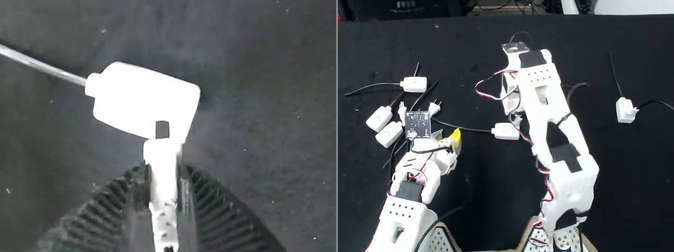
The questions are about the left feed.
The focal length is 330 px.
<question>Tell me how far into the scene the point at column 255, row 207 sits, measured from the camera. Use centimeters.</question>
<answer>roughly 21.3 cm</answer>
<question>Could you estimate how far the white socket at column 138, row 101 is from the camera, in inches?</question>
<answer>roughly 6.2 in</answer>
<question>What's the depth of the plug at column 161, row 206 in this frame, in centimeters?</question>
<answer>roughly 12.0 cm</answer>
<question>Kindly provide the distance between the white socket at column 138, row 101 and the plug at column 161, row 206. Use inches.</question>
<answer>roughly 2.2 in</answer>
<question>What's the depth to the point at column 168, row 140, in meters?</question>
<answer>roughly 0.122 m</answer>
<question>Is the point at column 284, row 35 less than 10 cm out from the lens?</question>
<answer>nope</answer>
